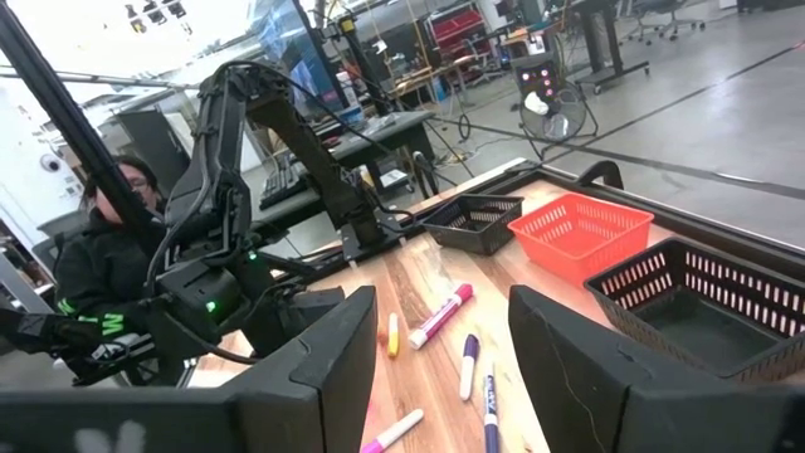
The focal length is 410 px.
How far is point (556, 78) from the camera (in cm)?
366.2
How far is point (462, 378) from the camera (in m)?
0.425
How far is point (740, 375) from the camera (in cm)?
27.3
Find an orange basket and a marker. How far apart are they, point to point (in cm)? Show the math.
Orange basket: at (582, 233), depth ≈ 58.4 cm
Marker: at (420, 335), depth ≈ 50.6 cm
Gap across the image ≈ 26.7 cm
Depth gap = 58.4 − 50.6 = 7.8 cm
Total distance = √(gap across the image² + depth gap²) = √(26.7² + 7.8²) = 27.8 cm
